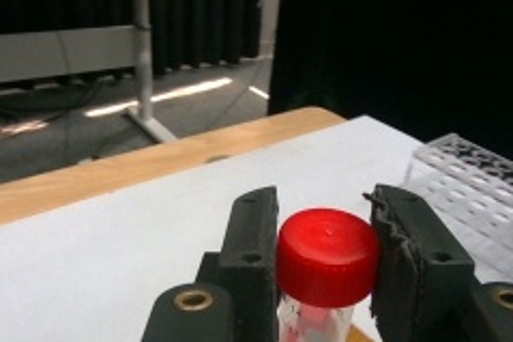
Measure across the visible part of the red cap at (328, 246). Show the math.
Physical size ≈ 1.9 cm
Edges: (328, 209), (328, 306)
Size in pixels = 306 - 209 = 97 px
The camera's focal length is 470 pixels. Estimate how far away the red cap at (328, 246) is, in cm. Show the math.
Depth = focal length * physical size / size in pixels = 470 * 1.9 / 97 = 9.2 cm
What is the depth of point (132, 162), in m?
0.55
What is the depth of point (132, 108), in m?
1.98
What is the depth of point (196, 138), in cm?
61.3
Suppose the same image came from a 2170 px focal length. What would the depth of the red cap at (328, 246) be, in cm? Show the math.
Depth = focal length * physical size / size in pixels = 2170 * 1.9 / 97 = 42.5 cm
